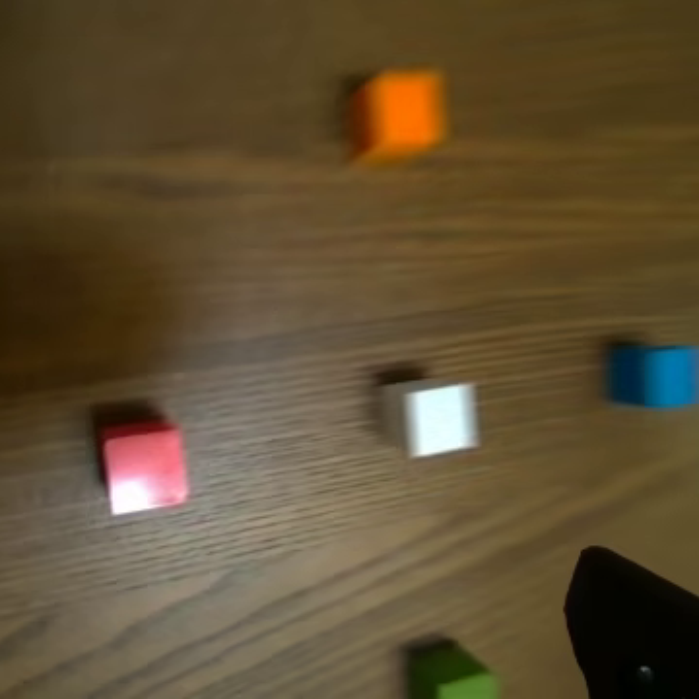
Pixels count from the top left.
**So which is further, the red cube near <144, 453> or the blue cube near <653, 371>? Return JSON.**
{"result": "blue cube"}

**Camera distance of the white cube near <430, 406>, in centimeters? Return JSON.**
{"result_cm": 25.1}

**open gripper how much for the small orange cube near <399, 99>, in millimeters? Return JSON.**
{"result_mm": 34}

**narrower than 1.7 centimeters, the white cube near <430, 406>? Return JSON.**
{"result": false}

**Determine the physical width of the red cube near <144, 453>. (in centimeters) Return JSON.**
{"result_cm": 2.6}

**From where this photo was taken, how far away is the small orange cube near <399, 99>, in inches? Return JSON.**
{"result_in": 9.4}

